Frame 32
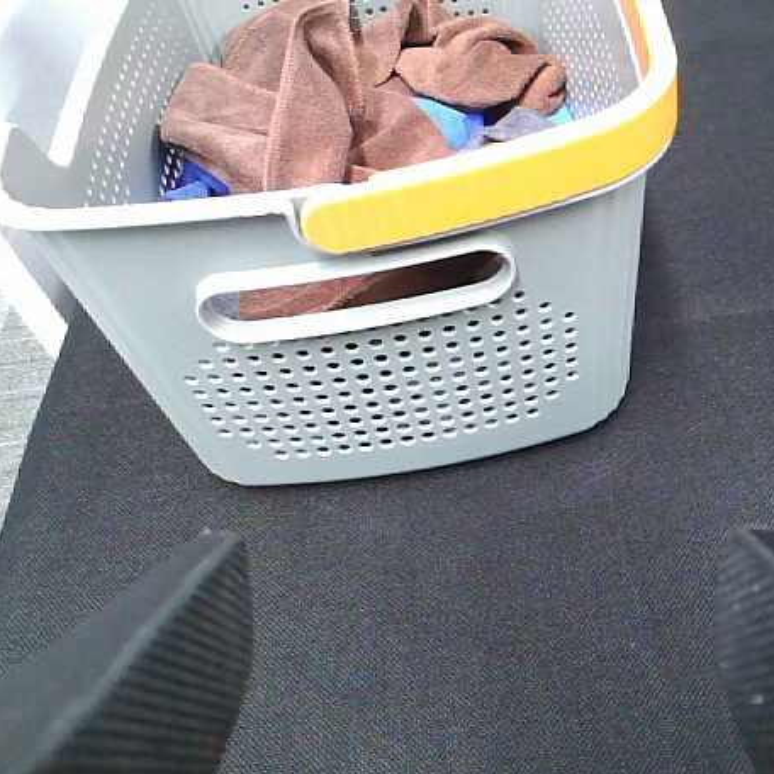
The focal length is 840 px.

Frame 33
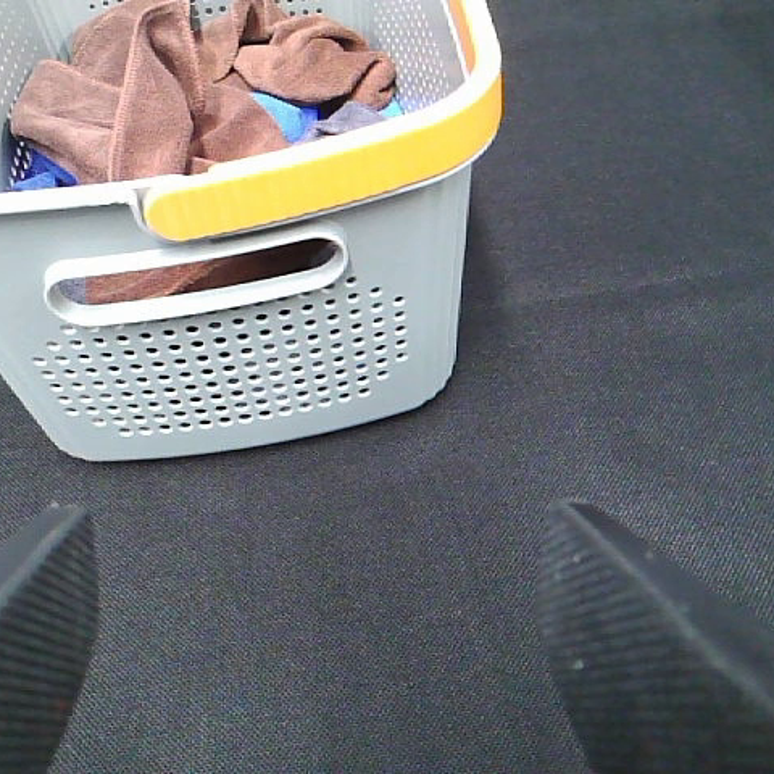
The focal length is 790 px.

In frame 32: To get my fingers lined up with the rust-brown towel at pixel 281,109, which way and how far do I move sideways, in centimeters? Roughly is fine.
9 to the left
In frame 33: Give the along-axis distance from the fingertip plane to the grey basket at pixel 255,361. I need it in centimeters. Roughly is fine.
24
